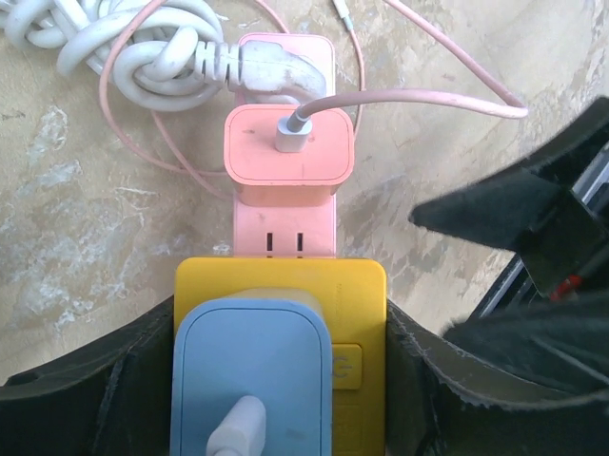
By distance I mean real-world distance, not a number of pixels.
Based on this photo, what's the distance between point column 8, row 370 and point column 581, row 210? Tell me briefly. -> Somewhere around 31.6 centimeters.
Find the strip. Give the pixel, then the depth in cm. Not visible? Then just say null. -> column 284, row 233, 16.8 centimeters
How long would a straight line from the blue charger at column 248, row 370 to point column 478, row 248 be? Tell me briefly. Not visible? Then just say null. -> Around 34.4 centimeters, point to point.
Locate a yellow plug with one point. Not visible? Then just say null. -> column 363, row 304
Range to the pink charger? Tell me briefly. Not visible? Then just say null. -> Looks like 13.6 centimeters.
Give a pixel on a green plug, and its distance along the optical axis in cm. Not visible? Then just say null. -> null
